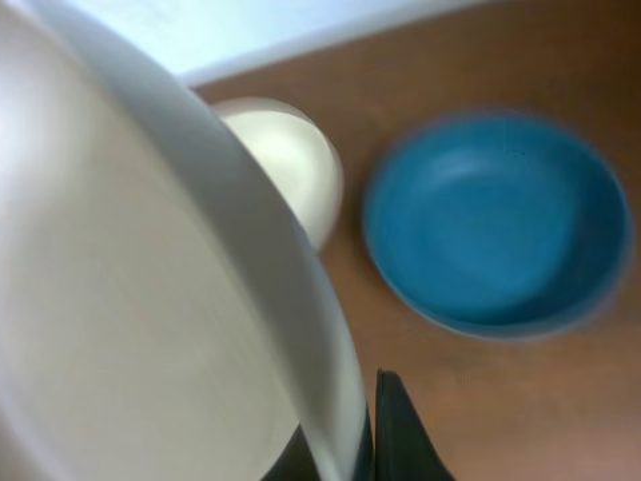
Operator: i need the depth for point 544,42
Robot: 47.2 centimetres
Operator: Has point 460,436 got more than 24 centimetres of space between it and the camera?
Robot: Yes
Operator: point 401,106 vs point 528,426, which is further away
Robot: Point 401,106
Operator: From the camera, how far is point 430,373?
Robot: 34.9 centimetres
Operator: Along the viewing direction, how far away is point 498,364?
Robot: 33.8 centimetres
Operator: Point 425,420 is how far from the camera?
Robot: 33.5 centimetres
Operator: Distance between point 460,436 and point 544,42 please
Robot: 43.0 centimetres
